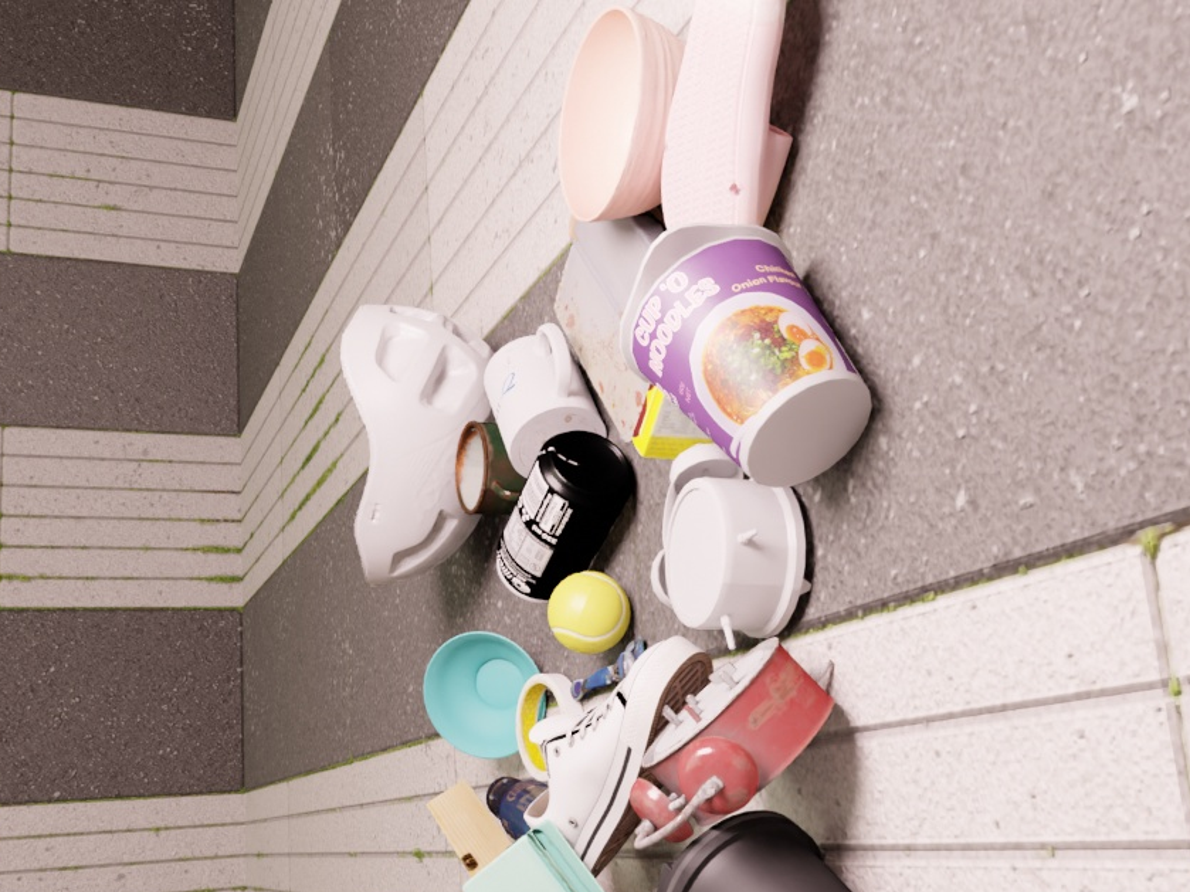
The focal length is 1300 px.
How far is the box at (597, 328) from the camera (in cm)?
103.1
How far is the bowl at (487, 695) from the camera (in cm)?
123.3
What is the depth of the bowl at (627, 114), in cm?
95.2
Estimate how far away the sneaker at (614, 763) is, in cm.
93.5
